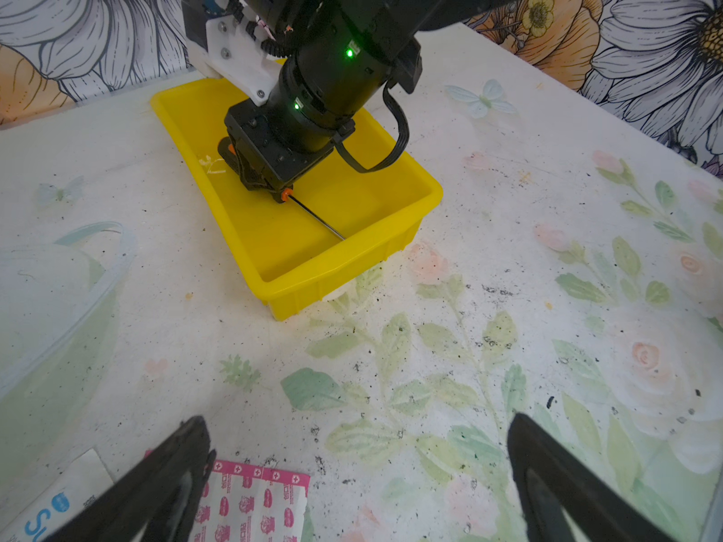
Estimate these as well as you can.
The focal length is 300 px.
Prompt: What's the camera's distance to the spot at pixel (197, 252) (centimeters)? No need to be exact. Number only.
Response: 30

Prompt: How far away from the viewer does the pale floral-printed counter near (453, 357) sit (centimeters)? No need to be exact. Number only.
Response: 28

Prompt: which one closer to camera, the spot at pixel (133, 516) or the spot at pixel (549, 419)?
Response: spot at pixel (133, 516)

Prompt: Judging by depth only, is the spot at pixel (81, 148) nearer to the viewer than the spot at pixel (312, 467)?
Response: no

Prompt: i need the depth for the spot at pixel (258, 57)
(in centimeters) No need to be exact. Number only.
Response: 22

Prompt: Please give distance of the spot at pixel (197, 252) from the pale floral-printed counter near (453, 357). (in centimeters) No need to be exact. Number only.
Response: 26

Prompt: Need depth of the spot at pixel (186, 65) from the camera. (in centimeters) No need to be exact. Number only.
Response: 46

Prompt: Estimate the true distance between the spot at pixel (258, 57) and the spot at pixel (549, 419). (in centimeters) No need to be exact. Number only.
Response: 35

